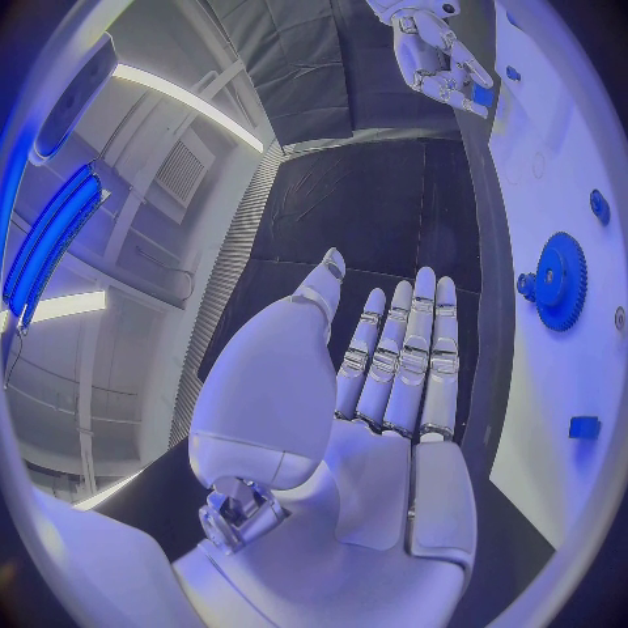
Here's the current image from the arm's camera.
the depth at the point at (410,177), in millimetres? The range from the camera to the point at (410,177) is 722 mm.
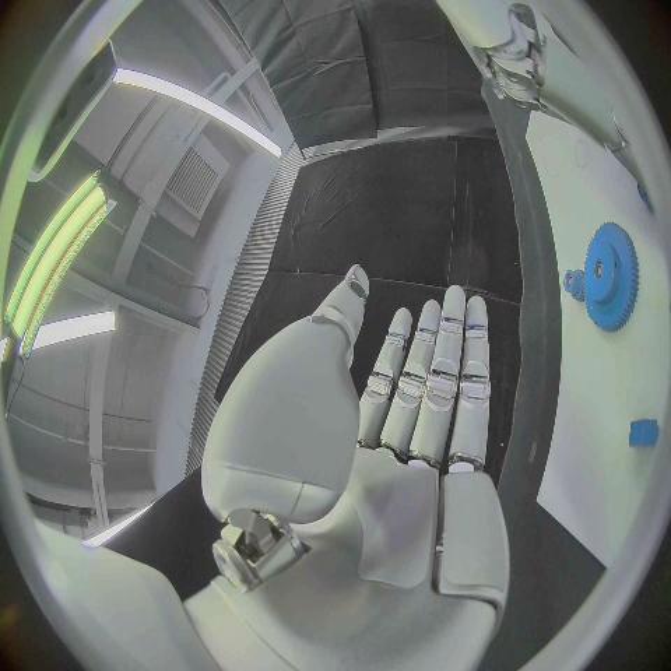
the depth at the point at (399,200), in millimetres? The range from the camera to the point at (399,200) is 783 mm.
